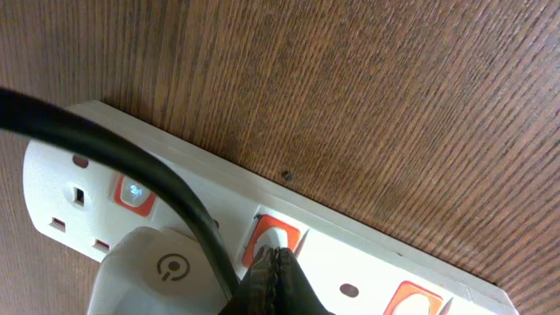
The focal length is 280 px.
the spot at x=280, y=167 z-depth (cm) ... 11.5
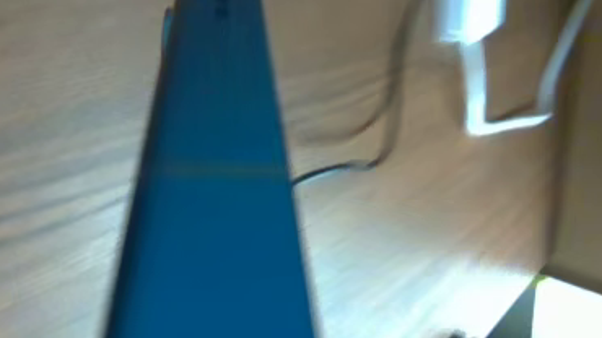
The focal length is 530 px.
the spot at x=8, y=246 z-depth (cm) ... 20.0
